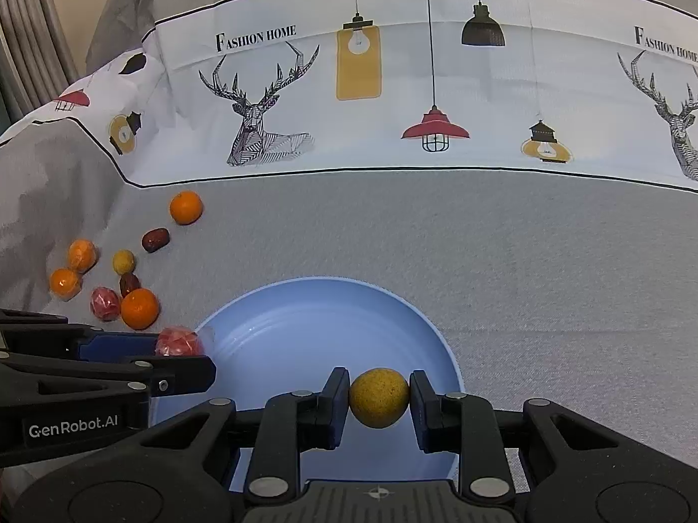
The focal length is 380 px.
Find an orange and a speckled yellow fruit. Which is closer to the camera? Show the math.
Orange: pixel (139, 306), depth ≈ 27.7 cm
Speckled yellow fruit: pixel (379, 392), depth ≈ 12.9 cm
Compare the depths: 12.9 < 27.7
Answer: speckled yellow fruit
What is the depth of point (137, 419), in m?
0.099
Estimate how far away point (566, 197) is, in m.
0.350
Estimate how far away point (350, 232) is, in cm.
34.3
